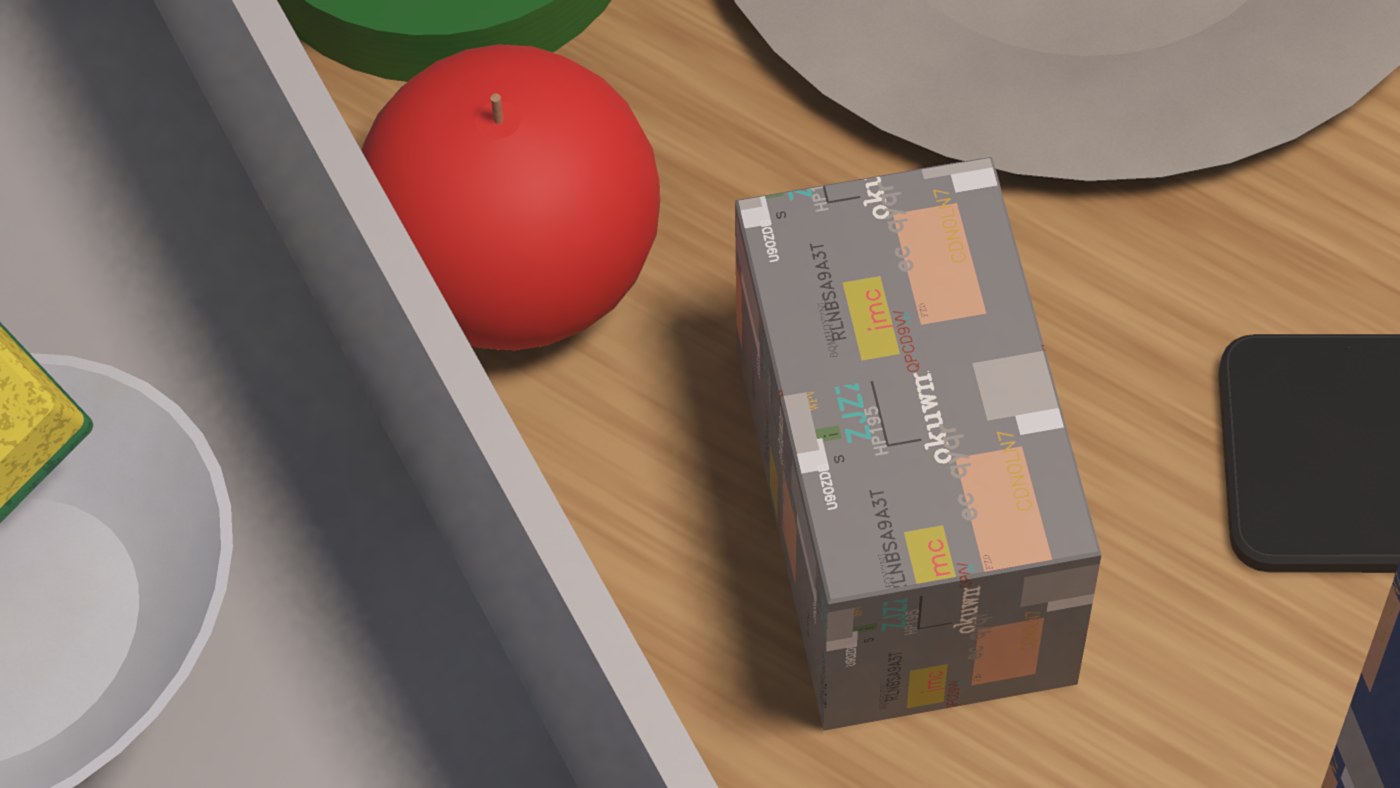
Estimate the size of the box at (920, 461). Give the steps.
True span ≈ 13.6 cm
Endpoints: (857, 179), (975, 702)
Span in pixels = sqrt((975 - 857)^2 + (702 - 179)^2) = 536 px
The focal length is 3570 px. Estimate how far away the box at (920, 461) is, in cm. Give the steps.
Depth = focal length * true span / span in pixels = 3570 * 13.6 / 536 = 90.6 cm
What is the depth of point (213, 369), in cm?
96.1
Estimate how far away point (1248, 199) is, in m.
0.986
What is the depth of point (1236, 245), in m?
0.978
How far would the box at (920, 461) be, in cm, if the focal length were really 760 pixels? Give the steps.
Depth = focal length * true span / span in pixels = 760 * 13.6 / 536 = 19.3 cm
